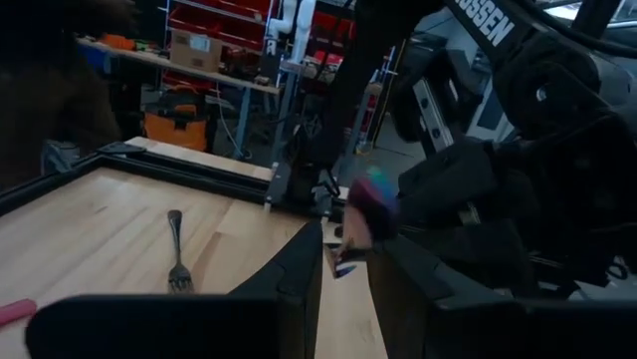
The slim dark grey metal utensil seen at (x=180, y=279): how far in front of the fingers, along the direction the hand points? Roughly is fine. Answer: 22 cm.
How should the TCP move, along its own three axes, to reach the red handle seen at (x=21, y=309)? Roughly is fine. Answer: Left: 28 cm, down: 15 cm and forward: 14 cm.
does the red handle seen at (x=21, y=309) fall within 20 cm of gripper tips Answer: No.
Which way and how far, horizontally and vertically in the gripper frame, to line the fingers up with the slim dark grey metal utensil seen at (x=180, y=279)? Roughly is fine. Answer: Left: 17 cm and down: 18 cm.
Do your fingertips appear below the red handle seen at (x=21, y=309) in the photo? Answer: No.
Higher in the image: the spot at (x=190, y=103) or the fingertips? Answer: The spot at (x=190, y=103).
